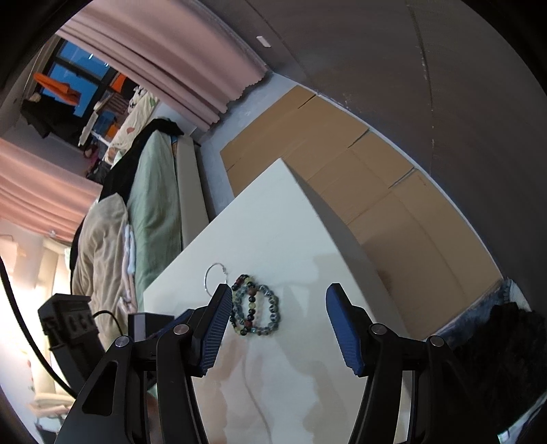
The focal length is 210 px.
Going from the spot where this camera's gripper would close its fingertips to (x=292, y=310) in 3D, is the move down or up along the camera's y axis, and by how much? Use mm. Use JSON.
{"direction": "down", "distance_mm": 40}

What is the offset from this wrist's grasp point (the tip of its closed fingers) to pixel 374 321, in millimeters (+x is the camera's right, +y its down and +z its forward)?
(80, 35, 20)

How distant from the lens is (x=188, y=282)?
323mm

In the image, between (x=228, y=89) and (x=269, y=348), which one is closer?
(x=269, y=348)

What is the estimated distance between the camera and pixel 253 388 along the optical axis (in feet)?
0.65

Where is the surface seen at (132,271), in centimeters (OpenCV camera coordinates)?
(-41.8, 10.6, 50.2)

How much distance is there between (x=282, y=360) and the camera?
191mm

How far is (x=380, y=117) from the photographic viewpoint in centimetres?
57.0

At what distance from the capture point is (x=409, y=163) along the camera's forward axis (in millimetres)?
571

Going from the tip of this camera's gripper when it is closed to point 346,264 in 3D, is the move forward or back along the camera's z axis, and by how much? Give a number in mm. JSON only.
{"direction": "forward", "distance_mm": 54}

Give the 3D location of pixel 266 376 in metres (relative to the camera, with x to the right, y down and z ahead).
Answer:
(-0.011, 0.156, 0.195)

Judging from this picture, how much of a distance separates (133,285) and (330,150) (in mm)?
835

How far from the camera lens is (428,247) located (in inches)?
18.91

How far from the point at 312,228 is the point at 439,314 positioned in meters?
0.49

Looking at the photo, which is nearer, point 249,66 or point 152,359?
point 152,359

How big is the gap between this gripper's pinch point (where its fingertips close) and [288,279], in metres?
0.09

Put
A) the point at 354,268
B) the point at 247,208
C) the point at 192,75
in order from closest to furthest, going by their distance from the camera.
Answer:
the point at 354,268 < the point at 247,208 < the point at 192,75

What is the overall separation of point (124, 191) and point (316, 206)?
1014 millimetres

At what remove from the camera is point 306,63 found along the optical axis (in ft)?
2.26

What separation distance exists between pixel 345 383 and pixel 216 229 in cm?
26.8

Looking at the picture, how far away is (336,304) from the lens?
3.87 inches

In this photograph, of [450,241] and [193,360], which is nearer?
[193,360]

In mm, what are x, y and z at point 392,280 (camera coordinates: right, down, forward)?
(325, 129, 517)

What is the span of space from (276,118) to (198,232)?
751 millimetres

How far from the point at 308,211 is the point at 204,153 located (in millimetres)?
1416

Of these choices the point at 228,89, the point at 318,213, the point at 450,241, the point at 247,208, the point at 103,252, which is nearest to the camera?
the point at 318,213

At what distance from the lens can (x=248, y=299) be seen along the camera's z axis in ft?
0.74
